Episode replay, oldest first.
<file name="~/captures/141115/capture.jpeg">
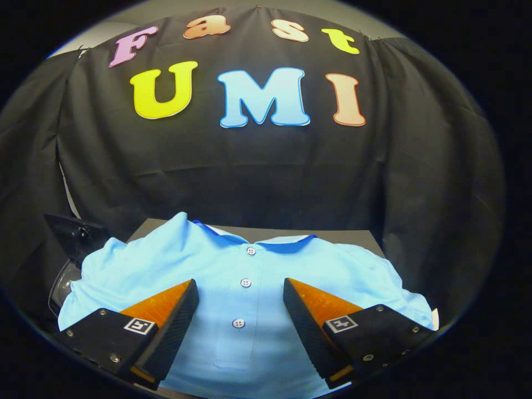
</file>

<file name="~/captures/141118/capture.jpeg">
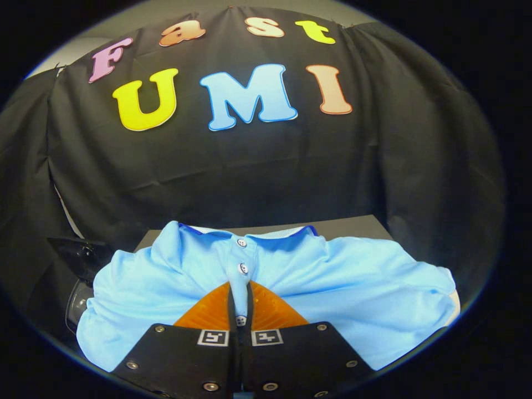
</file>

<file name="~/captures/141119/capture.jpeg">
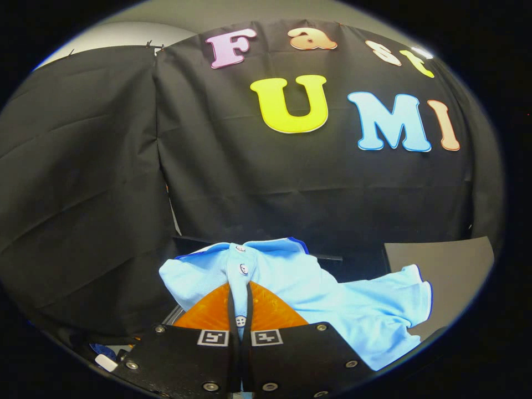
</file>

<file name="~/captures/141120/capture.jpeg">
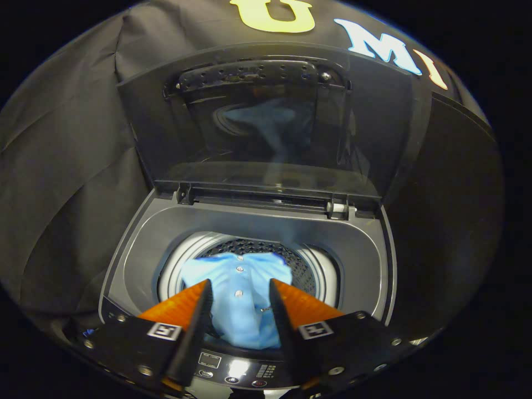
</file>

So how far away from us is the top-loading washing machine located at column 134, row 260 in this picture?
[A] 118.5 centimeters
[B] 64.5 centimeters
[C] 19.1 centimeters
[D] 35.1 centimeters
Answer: [C]
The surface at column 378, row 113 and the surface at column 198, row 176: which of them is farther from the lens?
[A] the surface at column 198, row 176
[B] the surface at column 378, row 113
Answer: [A]
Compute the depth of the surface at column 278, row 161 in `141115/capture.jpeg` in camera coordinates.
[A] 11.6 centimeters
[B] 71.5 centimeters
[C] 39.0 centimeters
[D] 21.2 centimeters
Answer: [B]
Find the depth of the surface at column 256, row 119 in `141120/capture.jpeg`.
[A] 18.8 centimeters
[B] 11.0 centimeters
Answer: [A]
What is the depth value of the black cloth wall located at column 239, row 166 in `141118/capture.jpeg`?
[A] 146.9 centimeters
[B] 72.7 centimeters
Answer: [B]
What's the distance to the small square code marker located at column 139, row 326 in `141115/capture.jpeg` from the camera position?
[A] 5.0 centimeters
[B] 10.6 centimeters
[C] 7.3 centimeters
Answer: [A]
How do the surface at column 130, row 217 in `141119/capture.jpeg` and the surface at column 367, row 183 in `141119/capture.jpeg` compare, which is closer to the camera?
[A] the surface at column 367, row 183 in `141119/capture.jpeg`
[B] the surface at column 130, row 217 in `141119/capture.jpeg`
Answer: [B]
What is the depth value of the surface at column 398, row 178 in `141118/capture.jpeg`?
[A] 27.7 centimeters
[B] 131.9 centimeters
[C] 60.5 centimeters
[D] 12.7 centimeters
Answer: [C]
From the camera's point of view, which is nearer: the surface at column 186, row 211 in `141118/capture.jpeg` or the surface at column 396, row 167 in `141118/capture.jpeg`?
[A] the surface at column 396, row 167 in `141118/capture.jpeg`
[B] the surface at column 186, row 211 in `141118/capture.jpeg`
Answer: [A]
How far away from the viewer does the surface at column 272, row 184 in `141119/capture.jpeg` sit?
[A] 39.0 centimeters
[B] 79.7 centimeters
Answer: [B]
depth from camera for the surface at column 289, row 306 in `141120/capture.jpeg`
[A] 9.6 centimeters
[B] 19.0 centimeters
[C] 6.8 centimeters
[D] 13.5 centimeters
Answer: [A]
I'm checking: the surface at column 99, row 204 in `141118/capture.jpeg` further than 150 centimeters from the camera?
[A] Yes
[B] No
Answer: [B]
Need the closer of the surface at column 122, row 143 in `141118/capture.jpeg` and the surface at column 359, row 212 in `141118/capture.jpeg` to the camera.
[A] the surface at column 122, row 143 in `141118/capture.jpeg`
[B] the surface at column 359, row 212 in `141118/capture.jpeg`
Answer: [A]
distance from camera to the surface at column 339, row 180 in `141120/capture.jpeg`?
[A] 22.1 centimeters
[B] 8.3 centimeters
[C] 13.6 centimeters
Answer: [A]
